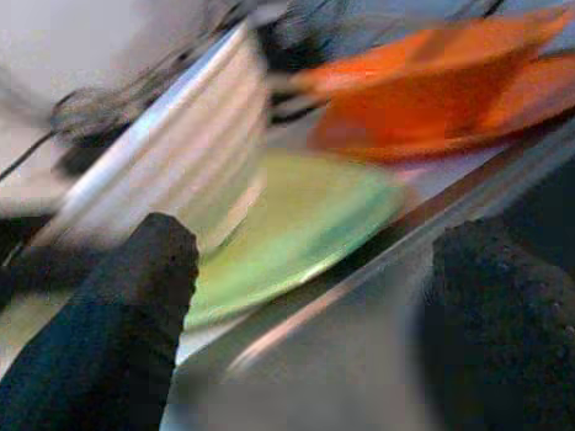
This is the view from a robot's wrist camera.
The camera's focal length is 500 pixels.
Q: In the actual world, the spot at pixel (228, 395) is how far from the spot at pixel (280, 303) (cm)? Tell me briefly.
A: Roughly 5.0cm.
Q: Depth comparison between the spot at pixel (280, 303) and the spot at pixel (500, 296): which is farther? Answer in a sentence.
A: The spot at pixel (280, 303) is further away.
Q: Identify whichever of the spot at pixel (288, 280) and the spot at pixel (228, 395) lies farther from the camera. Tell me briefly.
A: Farther: the spot at pixel (288, 280)
